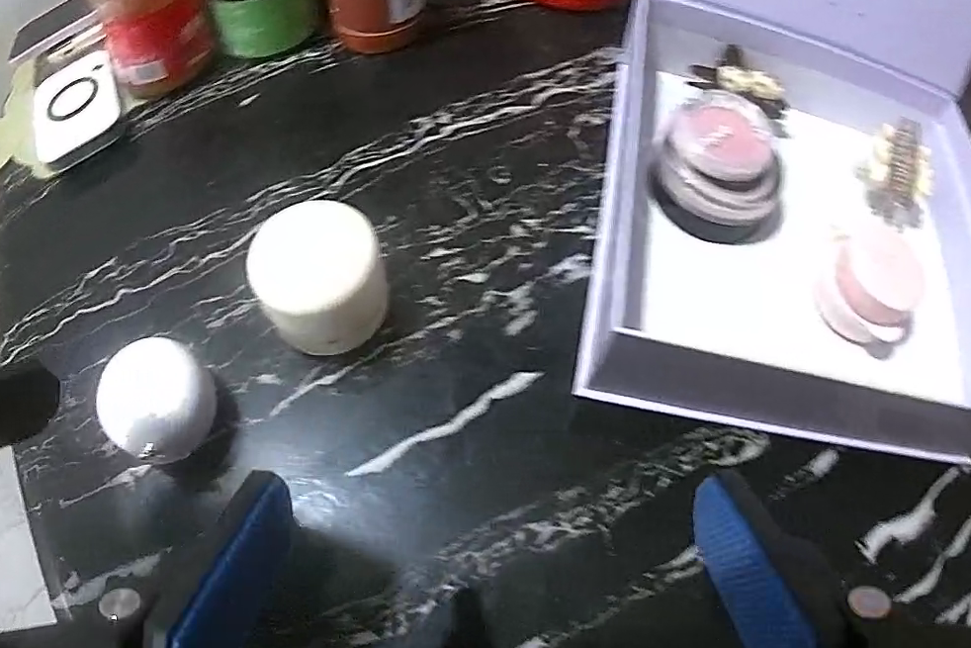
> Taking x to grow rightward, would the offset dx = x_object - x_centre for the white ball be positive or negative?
negative
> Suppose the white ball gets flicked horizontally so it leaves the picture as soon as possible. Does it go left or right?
left
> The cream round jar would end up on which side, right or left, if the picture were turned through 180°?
right
